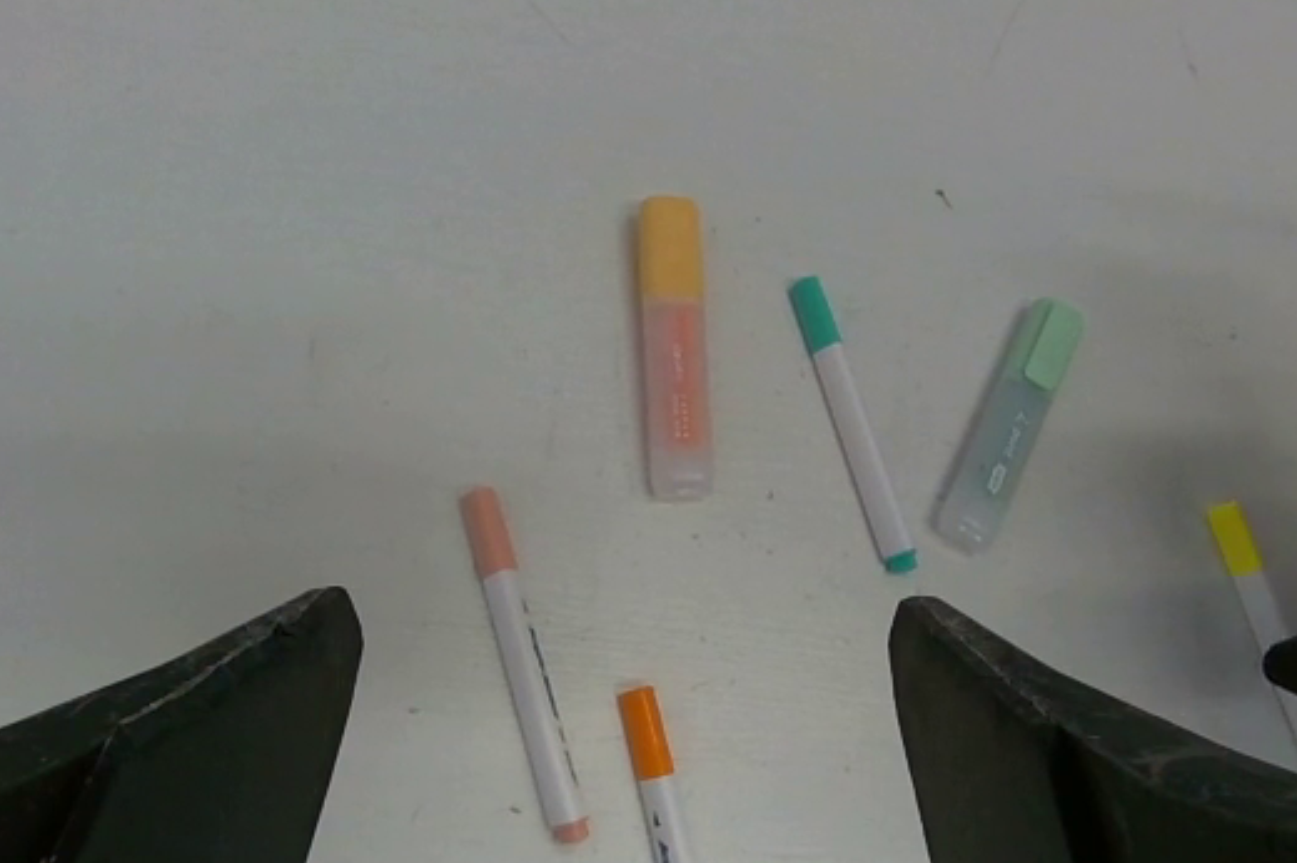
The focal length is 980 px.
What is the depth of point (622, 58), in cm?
40.9
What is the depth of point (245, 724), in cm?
11.1
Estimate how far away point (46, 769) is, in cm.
7.9
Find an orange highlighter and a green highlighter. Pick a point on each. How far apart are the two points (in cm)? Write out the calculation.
Orange highlighter: at (669, 220), depth ≈ 37.4 cm
Green highlighter: at (991, 465), depth ≈ 38.4 cm
Offset across the image ≈ 15.7 cm
Depth offset = 38.4 - 37.4 = 1.0 cm
Total distance = √(offset across the image² + depth offset²) = √(15.7² + 1.0²) = 15.7 cm
